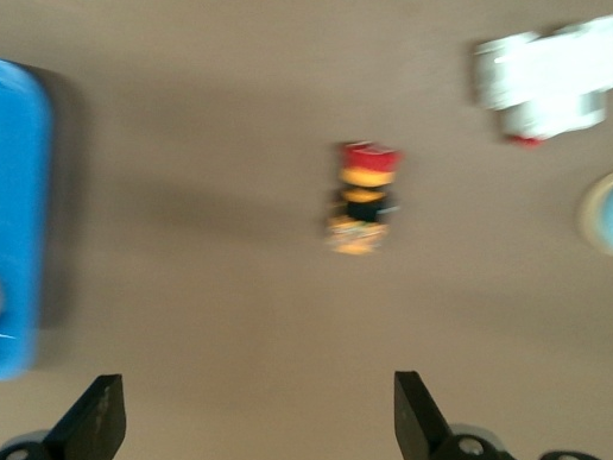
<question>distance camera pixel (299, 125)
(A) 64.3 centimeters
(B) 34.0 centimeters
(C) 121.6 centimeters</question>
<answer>B</answer>
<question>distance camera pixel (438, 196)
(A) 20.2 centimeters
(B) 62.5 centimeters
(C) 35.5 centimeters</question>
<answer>C</answer>
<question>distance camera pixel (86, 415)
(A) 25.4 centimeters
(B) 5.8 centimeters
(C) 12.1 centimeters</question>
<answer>C</answer>
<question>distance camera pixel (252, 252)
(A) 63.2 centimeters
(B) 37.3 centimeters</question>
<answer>B</answer>
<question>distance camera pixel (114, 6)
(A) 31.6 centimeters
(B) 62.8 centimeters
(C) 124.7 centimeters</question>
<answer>A</answer>
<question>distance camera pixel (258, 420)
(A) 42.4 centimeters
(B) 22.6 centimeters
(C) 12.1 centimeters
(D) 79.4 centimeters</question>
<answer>A</answer>
